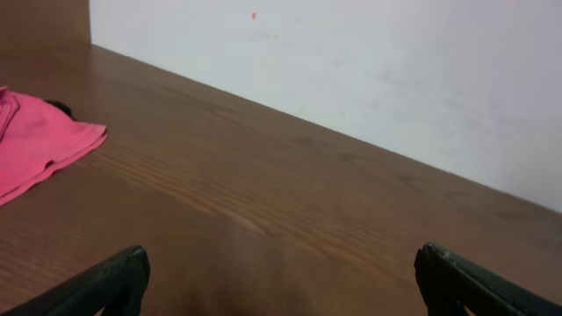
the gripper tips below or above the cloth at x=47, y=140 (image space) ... Below
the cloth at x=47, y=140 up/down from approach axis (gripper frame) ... 6 cm down
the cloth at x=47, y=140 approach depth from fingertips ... 24 cm
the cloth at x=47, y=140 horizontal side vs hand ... Left
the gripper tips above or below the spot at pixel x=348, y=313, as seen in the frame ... Above
